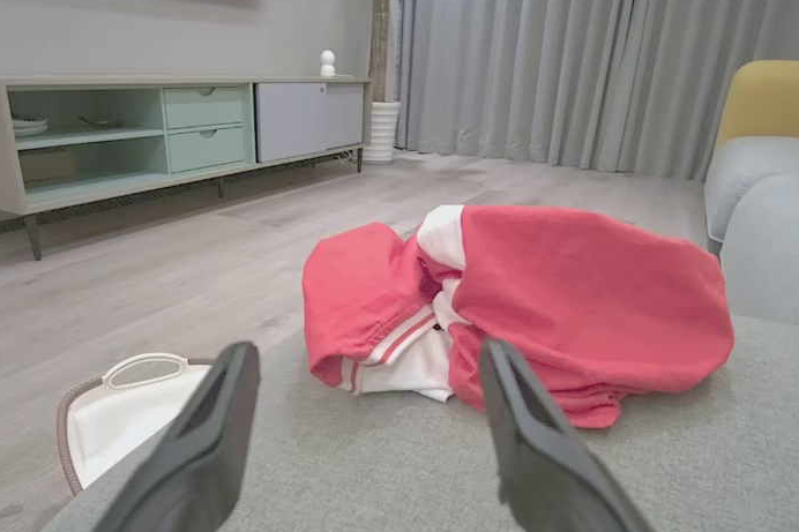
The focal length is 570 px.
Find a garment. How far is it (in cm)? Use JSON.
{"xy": [599, 292], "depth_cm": 33.7}
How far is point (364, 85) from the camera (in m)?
3.030
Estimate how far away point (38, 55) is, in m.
1.852
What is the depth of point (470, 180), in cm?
309.6
